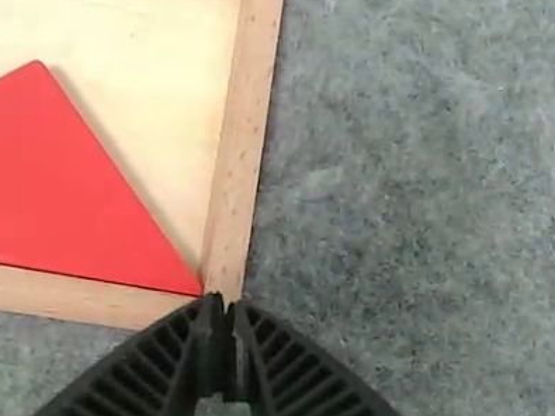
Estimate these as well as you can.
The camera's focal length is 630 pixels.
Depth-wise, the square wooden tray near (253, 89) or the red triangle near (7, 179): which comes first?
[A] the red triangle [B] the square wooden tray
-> [A] the red triangle
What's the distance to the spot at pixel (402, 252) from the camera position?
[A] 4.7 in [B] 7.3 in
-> [B] 7.3 in
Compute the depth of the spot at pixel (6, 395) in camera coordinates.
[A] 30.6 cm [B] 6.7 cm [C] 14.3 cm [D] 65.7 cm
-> [C] 14.3 cm
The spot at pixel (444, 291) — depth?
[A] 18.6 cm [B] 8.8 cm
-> [A] 18.6 cm
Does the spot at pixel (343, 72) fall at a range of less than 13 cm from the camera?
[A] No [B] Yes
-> [A] No
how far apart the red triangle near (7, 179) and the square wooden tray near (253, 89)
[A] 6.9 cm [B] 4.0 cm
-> [A] 6.9 cm
